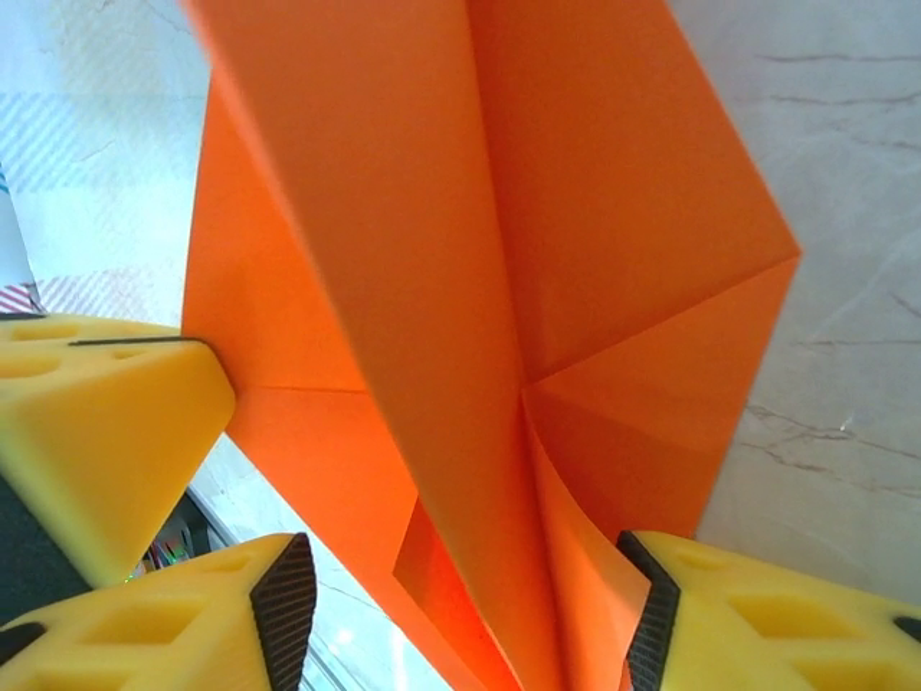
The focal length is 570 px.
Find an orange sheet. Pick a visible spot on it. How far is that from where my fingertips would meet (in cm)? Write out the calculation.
Where the fingertips would meet: at (462, 560), depth: about 9.3 cm
Orange sheet: at (471, 205), depth: about 8.5 cm
Forward = object depth - fingertip depth = 8.5 - 9.3 = -0.8 cm
Right of the fingertips: about 0.1 cm
Down from the fingertips: about -5.6 cm
Straight-line distance = sqrt(forward^2 + right^2 + down^2) = sqrt((-0.8)^2 + 0.1^2 + (-5.6)^2) = 5.7 cm
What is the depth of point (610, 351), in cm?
9.1
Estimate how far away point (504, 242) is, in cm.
9.5
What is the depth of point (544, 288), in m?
0.094
